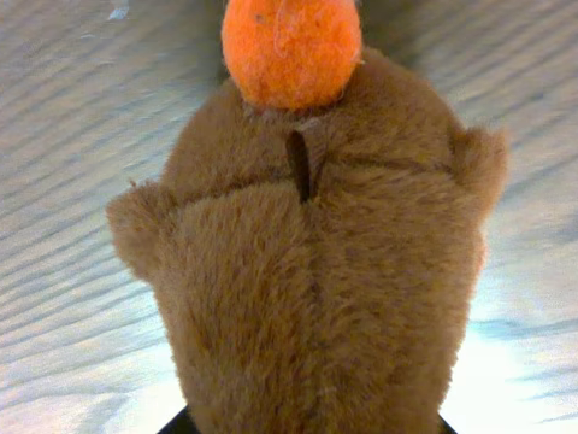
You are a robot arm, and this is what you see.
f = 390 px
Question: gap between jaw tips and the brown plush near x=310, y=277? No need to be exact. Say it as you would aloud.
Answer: Five centimetres

